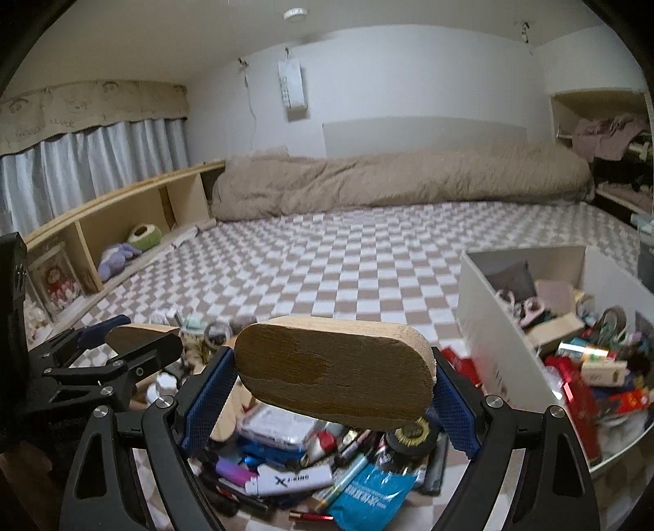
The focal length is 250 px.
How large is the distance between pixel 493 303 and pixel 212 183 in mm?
1356

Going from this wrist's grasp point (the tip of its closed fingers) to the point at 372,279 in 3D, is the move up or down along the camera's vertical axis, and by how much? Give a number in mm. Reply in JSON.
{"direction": "up", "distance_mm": 41}

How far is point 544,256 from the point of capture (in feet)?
0.917

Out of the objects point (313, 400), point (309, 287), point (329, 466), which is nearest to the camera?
point (313, 400)

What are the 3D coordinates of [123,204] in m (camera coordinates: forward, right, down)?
(0.811, -0.925, -0.346)

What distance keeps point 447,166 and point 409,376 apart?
102.6cm

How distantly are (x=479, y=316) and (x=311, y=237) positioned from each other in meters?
0.588

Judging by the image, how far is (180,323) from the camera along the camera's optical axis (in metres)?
0.391

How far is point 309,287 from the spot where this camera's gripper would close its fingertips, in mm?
388

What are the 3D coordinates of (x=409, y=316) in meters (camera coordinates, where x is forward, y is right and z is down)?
(0.383, 0.126, 0.056)

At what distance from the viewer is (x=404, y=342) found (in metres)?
0.080

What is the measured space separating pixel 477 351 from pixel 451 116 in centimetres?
125.5

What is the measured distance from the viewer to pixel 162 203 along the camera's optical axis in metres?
1.068

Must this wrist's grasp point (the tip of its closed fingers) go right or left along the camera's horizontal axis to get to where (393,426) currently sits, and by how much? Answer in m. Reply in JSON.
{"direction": "right", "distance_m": 0.025}

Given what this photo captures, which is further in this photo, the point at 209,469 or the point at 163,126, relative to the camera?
the point at 163,126

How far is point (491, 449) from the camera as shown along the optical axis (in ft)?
0.155

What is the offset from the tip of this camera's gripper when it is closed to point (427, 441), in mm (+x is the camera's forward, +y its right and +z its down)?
(43, 82, 100)

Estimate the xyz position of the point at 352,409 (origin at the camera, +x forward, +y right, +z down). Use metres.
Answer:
(0.091, 0.009, 0.051)

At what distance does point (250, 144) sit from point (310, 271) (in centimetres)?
107.7

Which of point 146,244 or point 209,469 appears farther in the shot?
point 146,244

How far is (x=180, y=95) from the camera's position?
3.455 feet

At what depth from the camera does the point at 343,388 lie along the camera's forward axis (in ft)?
0.296

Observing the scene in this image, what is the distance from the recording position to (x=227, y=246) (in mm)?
816

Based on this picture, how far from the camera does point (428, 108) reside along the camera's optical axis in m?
0.985

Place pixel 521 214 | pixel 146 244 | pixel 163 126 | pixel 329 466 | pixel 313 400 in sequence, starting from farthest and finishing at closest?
1. pixel 163 126
2. pixel 146 244
3. pixel 521 214
4. pixel 329 466
5. pixel 313 400

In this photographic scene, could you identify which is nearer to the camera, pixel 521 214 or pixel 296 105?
pixel 521 214

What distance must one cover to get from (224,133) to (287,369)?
5.142 feet
